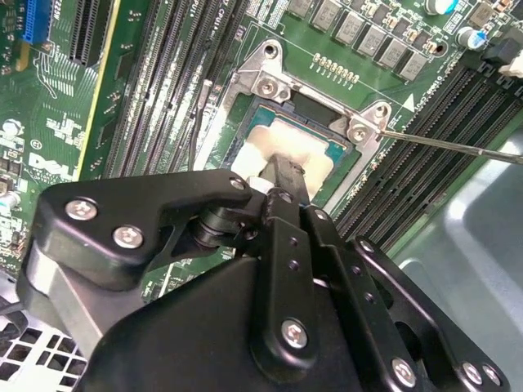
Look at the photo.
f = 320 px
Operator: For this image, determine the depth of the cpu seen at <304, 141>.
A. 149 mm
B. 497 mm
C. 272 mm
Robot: A. 149 mm
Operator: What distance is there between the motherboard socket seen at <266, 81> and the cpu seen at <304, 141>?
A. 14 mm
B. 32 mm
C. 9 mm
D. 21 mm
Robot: B. 32 mm
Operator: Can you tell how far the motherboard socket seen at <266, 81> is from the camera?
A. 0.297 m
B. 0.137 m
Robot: B. 0.137 m
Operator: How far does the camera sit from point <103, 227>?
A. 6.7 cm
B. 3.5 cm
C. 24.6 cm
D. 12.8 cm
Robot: A. 6.7 cm
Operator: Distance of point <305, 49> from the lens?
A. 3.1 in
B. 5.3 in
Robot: B. 5.3 in
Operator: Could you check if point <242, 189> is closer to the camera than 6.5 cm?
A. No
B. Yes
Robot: A. No
